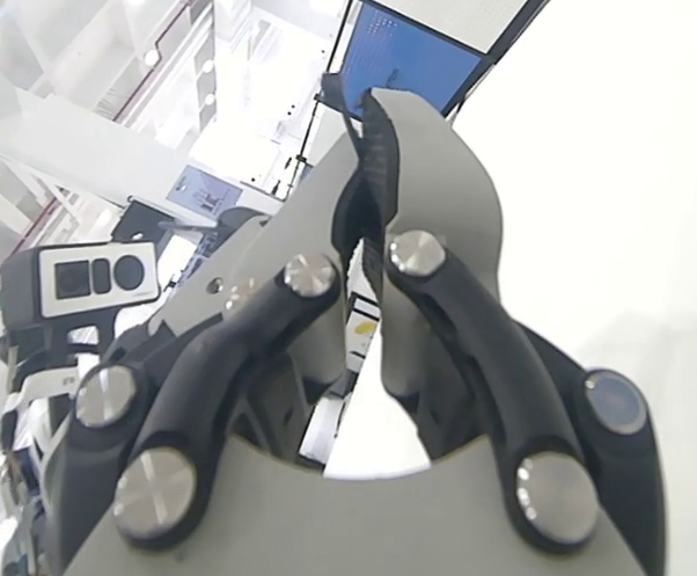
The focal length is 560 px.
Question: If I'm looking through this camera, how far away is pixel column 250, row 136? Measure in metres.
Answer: 7.271 metres

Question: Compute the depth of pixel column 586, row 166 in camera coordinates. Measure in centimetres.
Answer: 29.3 centimetres

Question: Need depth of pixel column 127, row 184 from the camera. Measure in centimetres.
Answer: 489.6 centimetres

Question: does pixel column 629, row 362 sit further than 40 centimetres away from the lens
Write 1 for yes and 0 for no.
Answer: 0

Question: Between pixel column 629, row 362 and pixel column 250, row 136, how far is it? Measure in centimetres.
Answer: 754.5 centimetres

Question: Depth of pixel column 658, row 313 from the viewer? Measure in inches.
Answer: 8.0 inches

